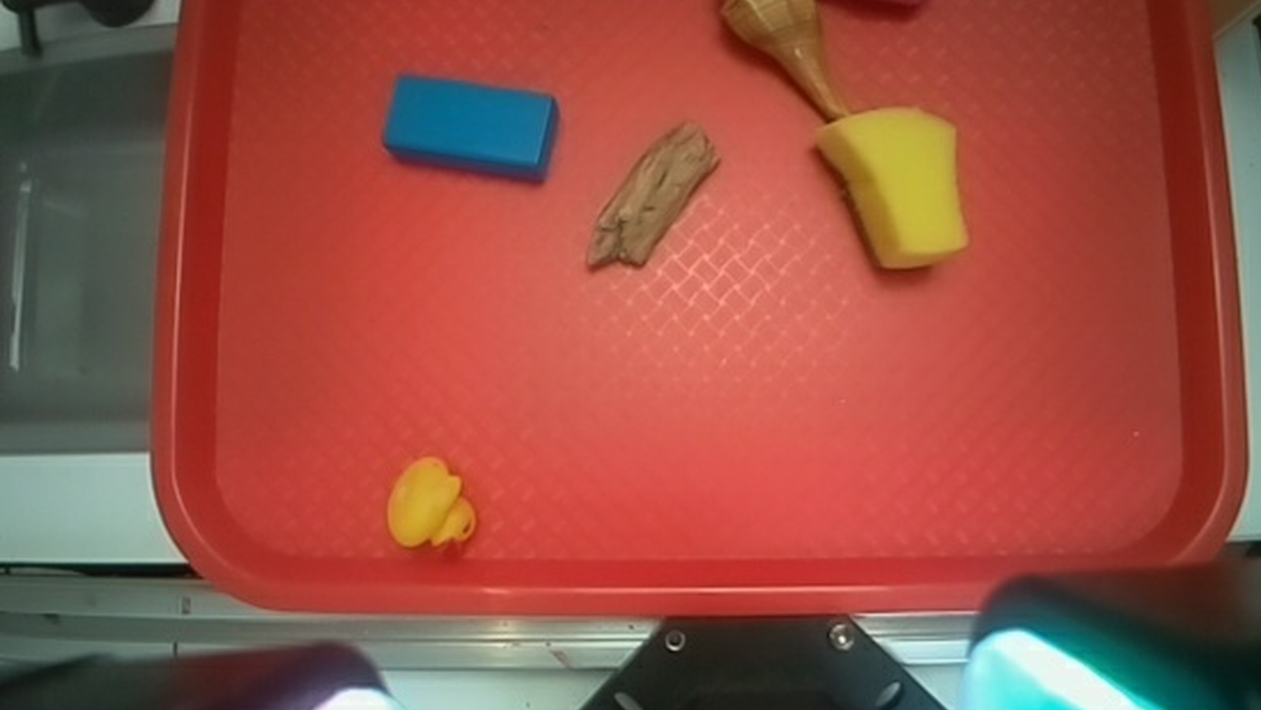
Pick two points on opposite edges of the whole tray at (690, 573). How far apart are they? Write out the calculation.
True span ≈ 40.6 cm
Edges: (161, 237), (1227, 237)
Span in pixels = 1227 − 161 = 1066 px
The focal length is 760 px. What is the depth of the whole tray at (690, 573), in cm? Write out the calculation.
Distance = focal length × true span ÷ span in pixels = 760 × 40.6 ÷ 1066 = 28.9 cm
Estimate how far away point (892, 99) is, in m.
0.294
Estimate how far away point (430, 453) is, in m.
0.281
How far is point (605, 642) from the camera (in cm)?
28.0
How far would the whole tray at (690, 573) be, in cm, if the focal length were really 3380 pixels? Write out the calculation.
Distance = focal length × true span ÷ span in pixels = 3380 × 40.6 ÷ 1066 = 128.7 cm
